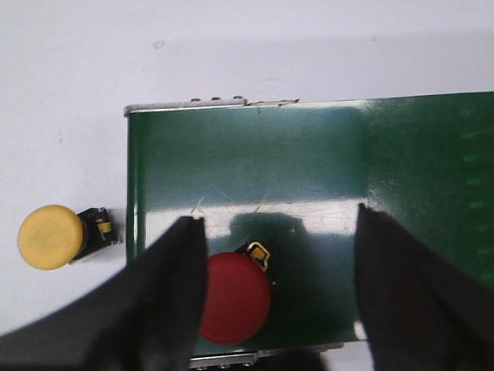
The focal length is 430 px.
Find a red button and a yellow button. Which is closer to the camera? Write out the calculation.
Red button: at (224, 327), depth ≈ 19.8 cm
Yellow button: at (50, 232), depth ≈ 26.1 cm
Compare the depths: 19.8 < 26.1
Closer to the camera: red button
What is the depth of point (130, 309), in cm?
7.2
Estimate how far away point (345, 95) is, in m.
0.353
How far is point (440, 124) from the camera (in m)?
0.278
